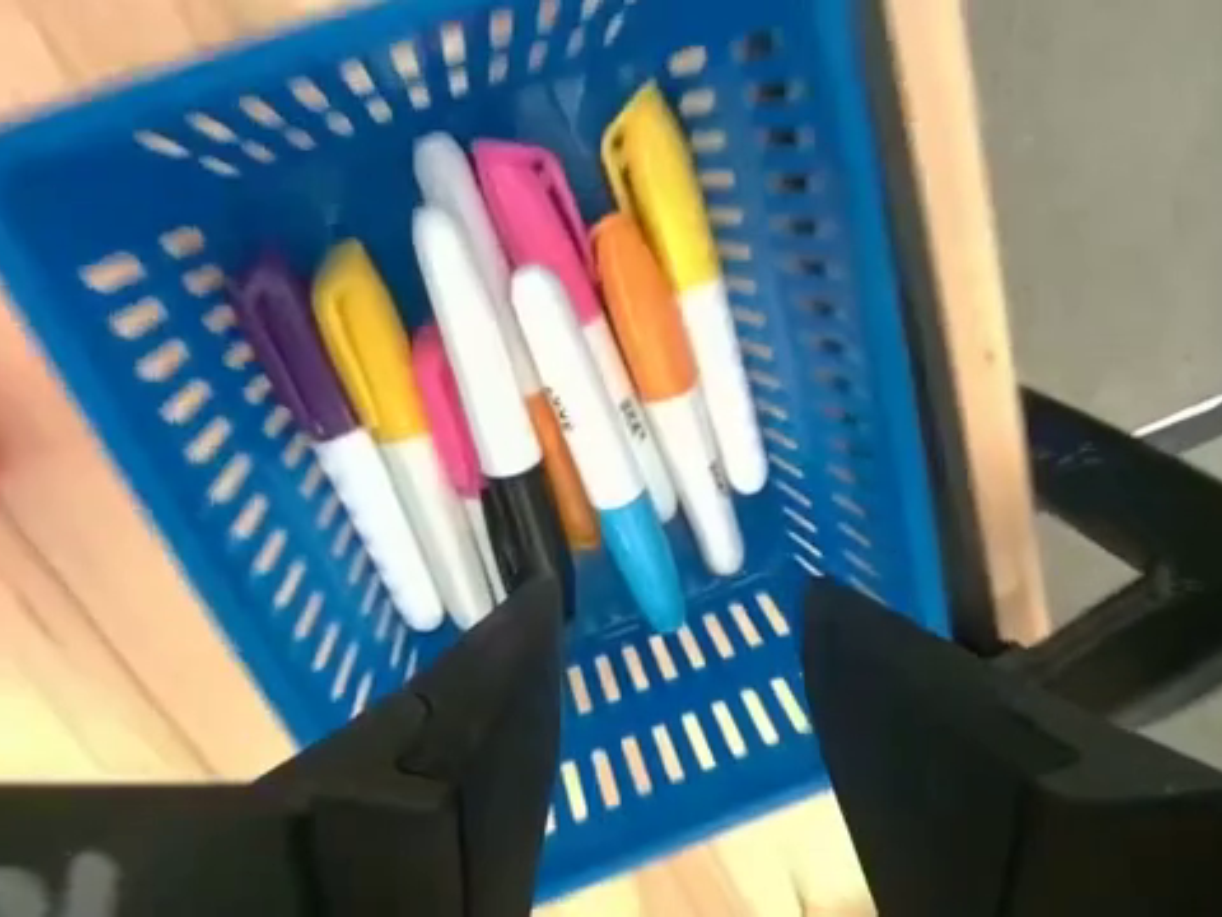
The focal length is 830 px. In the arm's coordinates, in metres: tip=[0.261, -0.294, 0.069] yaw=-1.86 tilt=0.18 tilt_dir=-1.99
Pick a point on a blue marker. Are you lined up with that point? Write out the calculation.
Blue marker: pixel (591, 429)
Spot straight below the gripper: (600, 441)
Offset right in the picture ≈ -0.001 m
Offset up in the picture ≈ 0.003 m
Picture right, in the arm's axes = (cos(yaw), sin(yaw)) = (cos(-1.86), sin(-1.86)) = (-0.285, -0.958)
Picture up, in the arm's axes = (-sin(yaw), cos(yaw)) = (0.958, -0.285)
Move = offset right · picture right + offset up · picture up = -0.001 · (-0.285, -0.958) + 0.003 · (0.958, -0.285) = (0.003, 0.000) m
Target = tip + move = (0.261, -0.294) + (0.003, 0.000) = (0.264, -0.294) m
Distance to move = √(0.003² + 0.000²) = 0.003 m
Lined up (within 0.02 m)? 0.003 < 0.02, so yes
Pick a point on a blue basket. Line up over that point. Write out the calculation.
Blue basket: pixel (235, 156)
Spot straight below the gripper: (600, 441)
Offset right in the picture ≈ -0.060 m
Offset up in the picture ≈ 0.054 m
Picture right, in the arm's axes = (cos(yaw), sin(yaw)) = (cos(-1.86), sin(-1.86)) = (-0.285, -0.958)
Picture up, in the arm's axes = (-sin(yaw), cos(yaw)) = (0.958, -0.285)
Move = offset right · picture right + offset up · picture up = -0.060 · (-0.285, -0.958) + 0.054 · (0.958, -0.285) = (0.069, 0.042) m
Target = tip + move = (0.261, -0.294) + (0.069, 0.042) = (0.330, -0.252) m
Distance to move = √(0.069² + 0.042²) = 0.081 m
Lined up before the move (within 0.02 m)? 0.081 ≥ 0.02, so no
